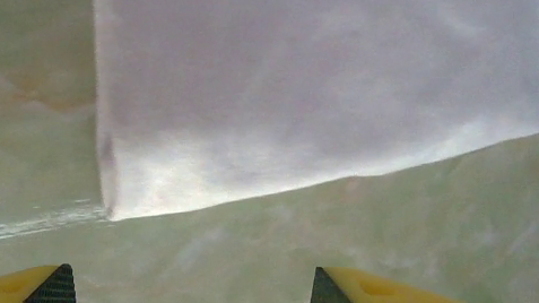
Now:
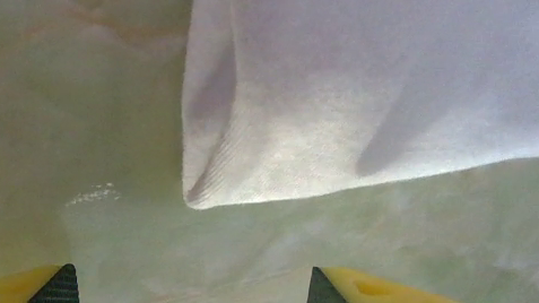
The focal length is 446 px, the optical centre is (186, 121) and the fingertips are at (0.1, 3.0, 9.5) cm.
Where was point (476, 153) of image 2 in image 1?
[307, 175]
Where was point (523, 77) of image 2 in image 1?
[332, 121]
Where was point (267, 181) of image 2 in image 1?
[157, 200]
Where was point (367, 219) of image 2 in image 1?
[260, 227]
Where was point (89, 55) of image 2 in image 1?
[31, 120]
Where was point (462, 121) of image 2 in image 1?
[287, 153]
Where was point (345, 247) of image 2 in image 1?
[243, 249]
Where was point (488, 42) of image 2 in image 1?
[295, 101]
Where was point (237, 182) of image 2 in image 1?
[134, 201]
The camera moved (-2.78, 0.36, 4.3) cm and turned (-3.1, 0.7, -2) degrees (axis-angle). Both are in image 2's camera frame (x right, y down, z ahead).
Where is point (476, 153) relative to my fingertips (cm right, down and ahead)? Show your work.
In image 1: (307, 175)
Lens distortion: small
With the camera's turn undone = (307, 175) rotated by (3.1, -0.7, 2) degrees = (299, 155)
Disparity in x = 299 - 476 = -177 px
Pixels from centre = 299 - 186 = 113 px
Depth = (focal length · move right - pixels from centre · move ahead) / disparity = (446 · (-2.78) - 113 · 4.3) / (-177) = (-1239.88 - 485.9) / (-177) = -1725.78 / (-177) = 9.8 cm
Right of the camera = (x - centre x) · depth / focal length = (476 - 186) · 9.8 / 446 = 6.4 cm
Down from the camera = (y - centre y) · depth / focal length = (153 - 121) · 9.8 / 446 = 0.7 cm
From the fingertips = (right, down, depth) - fingertips = (6.4, 0.7, 9.8) - (0.1, 3.0, 9.5) = (6.3, -2.3, 0.3) cm
Between the fingers? no
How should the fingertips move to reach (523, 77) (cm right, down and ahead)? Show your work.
In image 1: (332, 121)
Lens distortion: small
With the camera's turn undone = (332, 121) rotated by (3.1, -0.7, 2) degrees = (326, 102)
Disparity in x = 326 - 523 = -197 px
Pixels from centre = 326 - 186 = 140 px
Depth = (focal length · move right - pixels from centre · move ahead) / disparity = (446 · (-2.78) - 140 · 4.3) / (-197) = (-1239.88 - 602) / (-197) = -1841.88 / (-197) = 9.3 cm
Right of the camera = (x - centre x) · depth / focal length = (523 - 186) · 9.3 / 446 = 7.0 cm
Down from the camera = (y - centre y) · depth / focal length = (77 - 121) · 9.3 / 446 = -0.9 cm
From the fingertips = (right, down, depth) - fingertips = (7.0, -0.9, 9.3) - (0.1, 3.0, 9.5) = (6.9, -3.9, -0.2) cm
Between the fingers? no
